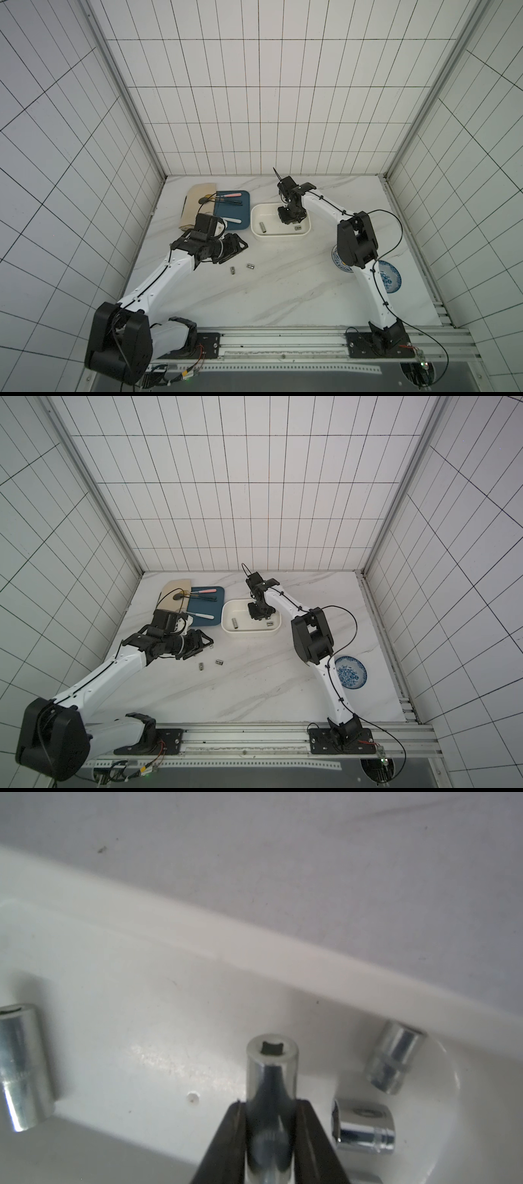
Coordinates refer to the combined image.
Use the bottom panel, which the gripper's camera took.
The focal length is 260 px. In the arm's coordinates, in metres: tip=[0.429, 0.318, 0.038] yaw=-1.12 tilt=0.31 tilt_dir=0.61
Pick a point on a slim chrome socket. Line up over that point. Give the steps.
Slim chrome socket: pixel (272, 1069)
Where the gripper would land: (273, 1115)
Gap right in the picture ≈ 0.001 m
Gap up in the picture ≈ 0.026 m
Picture right, in the arm's axes = (cos(yaw), sin(yaw)) = (cos(-1.12), sin(-1.12)) = (0.436, -0.900)
Picture up, in the arm's axes = (-sin(yaw), cos(yaw)) = (0.900, 0.436)
Move = gap right × picture right + gap up × picture up = 0.001 × (0.436, -0.900) + 0.026 × (0.900, 0.436) = (0.024, 0.010) m
New position = tip + move = (0.429, 0.318) + (0.024, 0.010) = (0.453, 0.328) m
Length of the move = √(0.024² + 0.010²) = 0.026 m
Lined up to begin with (within 0.02 m)? 0.026 ≥ 0.02, so no
